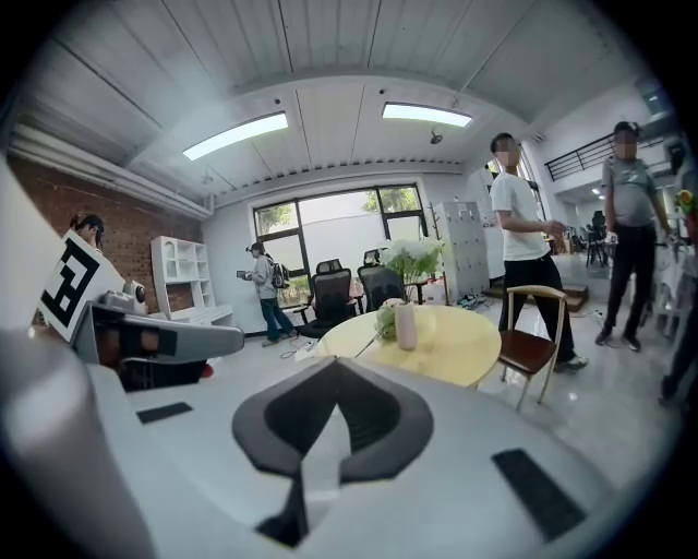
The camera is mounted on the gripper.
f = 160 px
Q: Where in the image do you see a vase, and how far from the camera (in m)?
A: x=407, y=324, 0.4m
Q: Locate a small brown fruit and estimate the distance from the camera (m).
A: Small brown fruit not visible
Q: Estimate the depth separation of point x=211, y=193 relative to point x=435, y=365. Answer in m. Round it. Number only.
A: 2.1
